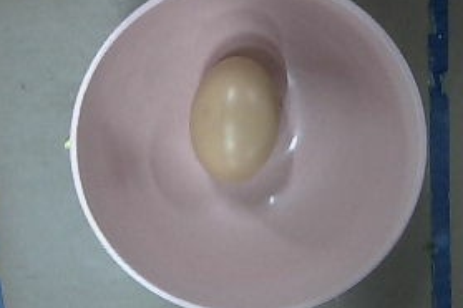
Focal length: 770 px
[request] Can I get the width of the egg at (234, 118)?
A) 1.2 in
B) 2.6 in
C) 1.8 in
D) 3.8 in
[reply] C) 1.8 in
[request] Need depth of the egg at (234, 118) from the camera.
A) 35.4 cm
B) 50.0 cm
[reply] A) 35.4 cm
